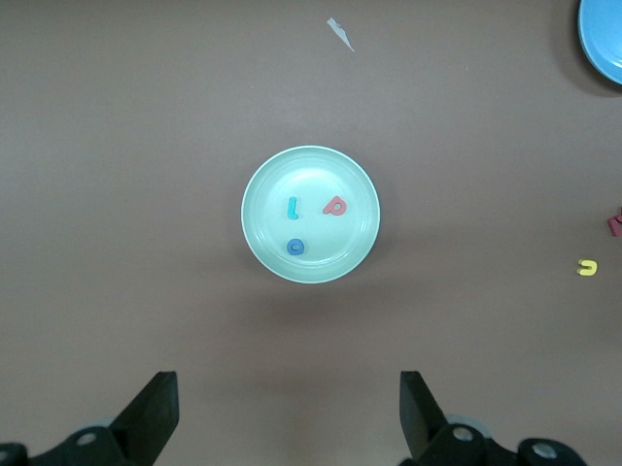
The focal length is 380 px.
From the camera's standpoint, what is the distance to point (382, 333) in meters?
0.59

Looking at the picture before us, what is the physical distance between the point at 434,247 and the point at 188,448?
52.9 centimetres

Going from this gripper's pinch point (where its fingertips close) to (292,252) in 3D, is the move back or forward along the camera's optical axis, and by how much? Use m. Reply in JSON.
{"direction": "forward", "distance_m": 0.399}

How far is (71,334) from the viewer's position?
602mm

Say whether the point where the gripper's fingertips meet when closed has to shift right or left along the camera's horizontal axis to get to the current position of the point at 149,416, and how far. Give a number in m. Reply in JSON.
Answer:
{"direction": "left", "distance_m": 0.044}

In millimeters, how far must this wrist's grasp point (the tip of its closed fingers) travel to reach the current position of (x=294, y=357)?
457

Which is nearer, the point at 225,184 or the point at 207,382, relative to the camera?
the point at 225,184

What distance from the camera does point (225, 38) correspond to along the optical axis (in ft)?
1.71

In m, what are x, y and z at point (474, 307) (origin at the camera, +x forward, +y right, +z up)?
(0.583, 0.250, -0.109)

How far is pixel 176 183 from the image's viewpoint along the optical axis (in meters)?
0.56

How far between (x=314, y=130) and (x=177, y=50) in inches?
8.72

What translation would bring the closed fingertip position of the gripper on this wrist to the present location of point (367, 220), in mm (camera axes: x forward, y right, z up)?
(382, 88, 86)

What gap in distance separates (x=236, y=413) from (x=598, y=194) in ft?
2.15

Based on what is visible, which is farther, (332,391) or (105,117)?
(332,391)

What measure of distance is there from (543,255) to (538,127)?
0.19 m

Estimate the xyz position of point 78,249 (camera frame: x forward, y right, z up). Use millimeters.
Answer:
(577, -364, -18)

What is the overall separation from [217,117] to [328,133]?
0.16 m

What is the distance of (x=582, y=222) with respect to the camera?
559 mm

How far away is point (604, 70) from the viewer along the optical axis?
1.648ft

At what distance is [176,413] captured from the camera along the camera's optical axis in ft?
0.50

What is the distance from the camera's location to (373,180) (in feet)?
1.81

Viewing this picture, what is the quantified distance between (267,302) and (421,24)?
457 millimetres

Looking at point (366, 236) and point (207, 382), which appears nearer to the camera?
point (366, 236)

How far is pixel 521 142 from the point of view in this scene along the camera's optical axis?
0.54m

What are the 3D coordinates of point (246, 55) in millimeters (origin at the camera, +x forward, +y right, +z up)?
(525, -95, 254)
